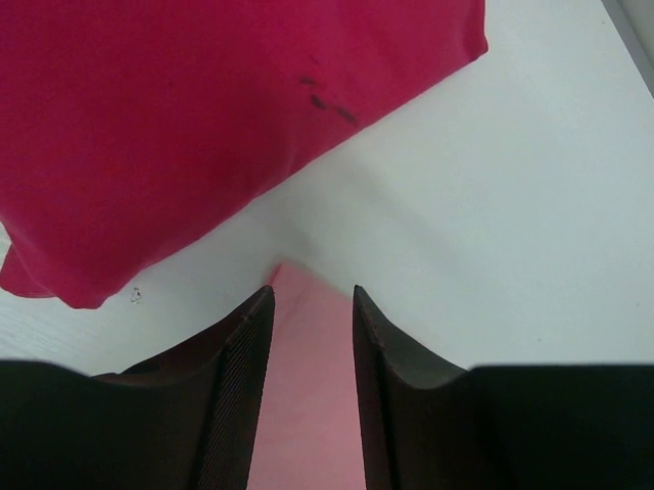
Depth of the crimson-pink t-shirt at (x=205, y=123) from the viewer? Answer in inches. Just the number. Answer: 5.5
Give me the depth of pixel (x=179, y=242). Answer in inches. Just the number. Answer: 6.1
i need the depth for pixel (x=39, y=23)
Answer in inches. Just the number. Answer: 4.7
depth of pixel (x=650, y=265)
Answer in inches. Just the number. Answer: 12.2
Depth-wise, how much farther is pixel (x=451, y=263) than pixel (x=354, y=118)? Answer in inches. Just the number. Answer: 2.7
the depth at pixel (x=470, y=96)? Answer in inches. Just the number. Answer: 8.5
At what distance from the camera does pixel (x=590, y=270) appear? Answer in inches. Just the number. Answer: 11.3
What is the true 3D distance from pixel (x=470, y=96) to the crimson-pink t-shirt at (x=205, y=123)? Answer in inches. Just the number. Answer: 5.8
